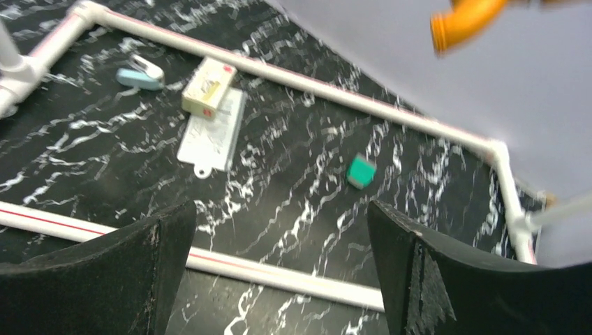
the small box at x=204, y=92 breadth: 5.9 cm
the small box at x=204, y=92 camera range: 48.6 cm
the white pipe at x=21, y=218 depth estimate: 35.5 cm
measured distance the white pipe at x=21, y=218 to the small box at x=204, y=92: 28.6 cm
